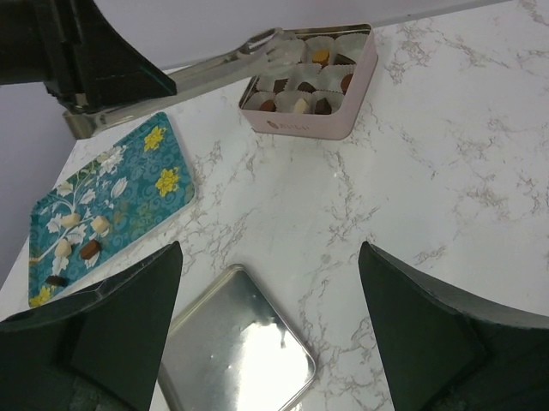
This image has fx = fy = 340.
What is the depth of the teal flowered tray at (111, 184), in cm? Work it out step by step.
Actual span ≈ 38.7 cm
Edge pixels: (27, 262), (184, 150)
Apparent span = sqrt((184 - 27)^2 + (262 - 150)^2) = 193 px
Distance from the camera = focal length * actual span / apparent span = 340 * 38.7 / 193 = 68.2 cm
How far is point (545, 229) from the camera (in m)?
0.351
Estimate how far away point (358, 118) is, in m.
0.509
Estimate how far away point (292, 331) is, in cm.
40.5
